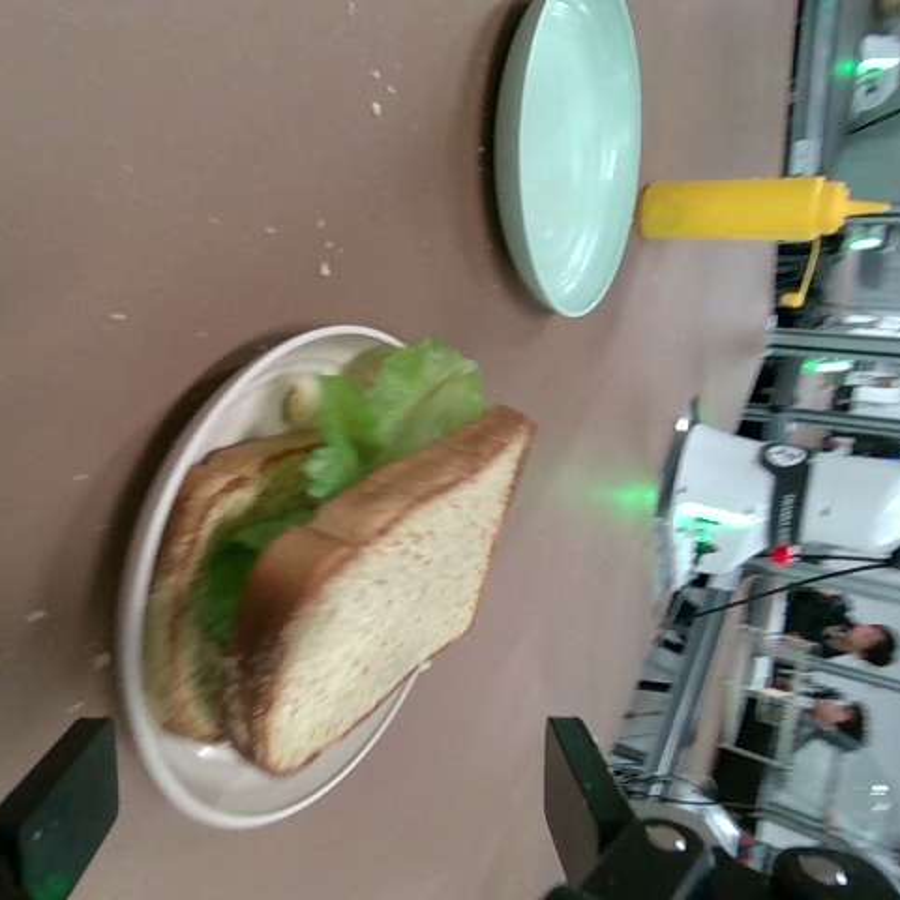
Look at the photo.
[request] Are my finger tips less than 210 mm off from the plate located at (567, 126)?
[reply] no
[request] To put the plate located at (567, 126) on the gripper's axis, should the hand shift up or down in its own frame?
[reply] up
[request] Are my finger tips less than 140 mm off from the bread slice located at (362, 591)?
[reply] yes
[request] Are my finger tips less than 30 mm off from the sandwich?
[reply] no
